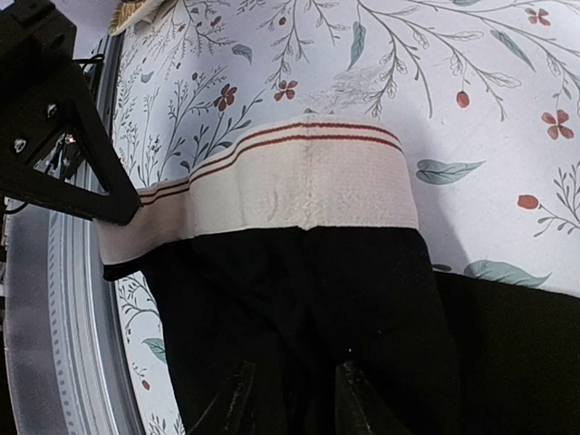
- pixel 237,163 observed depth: 10.9 cm
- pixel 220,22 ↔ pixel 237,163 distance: 17.9 cm
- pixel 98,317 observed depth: 21.1 cm
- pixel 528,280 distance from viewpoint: 8.3 cm
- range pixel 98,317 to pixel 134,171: 12.4 cm
